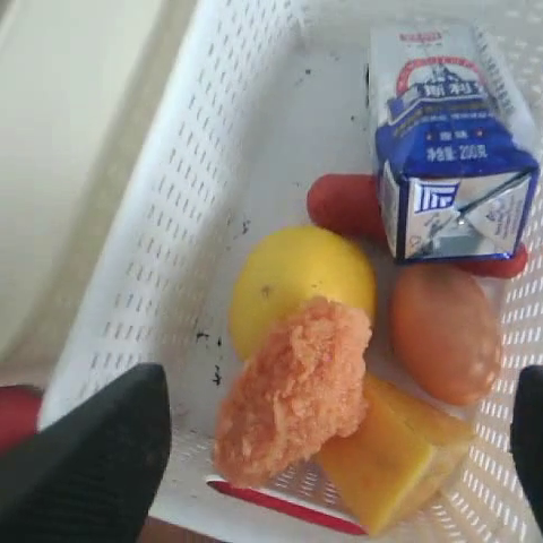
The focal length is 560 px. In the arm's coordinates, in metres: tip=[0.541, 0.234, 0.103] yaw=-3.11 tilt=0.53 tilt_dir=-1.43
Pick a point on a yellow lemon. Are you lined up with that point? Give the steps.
Yellow lemon: pixel (300, 263)
Going straight down, the gripper lands at: (351, 386)
Error right in the picture ≈ -0.019 m
Error up in the picture ≈ 0.041 m
Picture right, in the arm's axes = (cos(yaw), sin(yaw)) = (cos(-3.11), sin(-3.11)) = (-1.000, -0.032)
Picture up, in the arm's axes = (-sin(yaw), cos(yaw)) = (0.032, -1.000)
Move = error right × picture right + error up × picture up = -0.019 × (-1.000, -0.032) + 0.041 × (0.032, -1.000) = (0.020, -0.040) m
New position = tip + move = (0.541, 0.234) + (0.020, -0.040) = (0.561, 0.194) m
Distance to move = √(0.020² + (-0.040)²) = 0.045 m
Lined up (within 0.02 m)? 0.045 ≥ 0.02, so no
